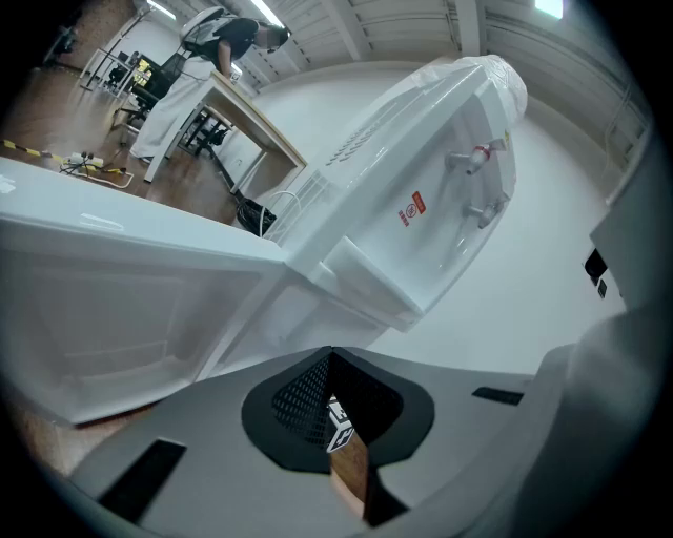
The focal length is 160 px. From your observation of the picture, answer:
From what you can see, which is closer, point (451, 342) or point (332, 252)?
point (332, 252)

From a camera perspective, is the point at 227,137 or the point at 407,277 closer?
the point at 407,277

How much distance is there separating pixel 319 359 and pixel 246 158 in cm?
232.9

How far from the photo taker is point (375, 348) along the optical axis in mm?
762

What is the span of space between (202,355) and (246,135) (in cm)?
181.1

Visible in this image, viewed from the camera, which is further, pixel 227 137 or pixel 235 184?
pixel 227 137

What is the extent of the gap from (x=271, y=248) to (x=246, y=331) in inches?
5.70

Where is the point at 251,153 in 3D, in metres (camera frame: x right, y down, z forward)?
(-1.002, -1.375, 1.556)

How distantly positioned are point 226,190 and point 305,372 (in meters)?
2.094

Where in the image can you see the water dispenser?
(421, 200)

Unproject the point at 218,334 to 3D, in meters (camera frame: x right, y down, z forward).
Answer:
(-0.148, 0.088, 0.167)

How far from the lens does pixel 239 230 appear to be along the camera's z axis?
133mm

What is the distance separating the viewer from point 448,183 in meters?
0.192

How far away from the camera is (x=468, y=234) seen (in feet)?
0.804

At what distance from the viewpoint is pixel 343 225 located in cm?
14.7

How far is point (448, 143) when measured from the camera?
155mm

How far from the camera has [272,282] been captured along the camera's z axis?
0.549 feet

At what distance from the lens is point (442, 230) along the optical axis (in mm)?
227
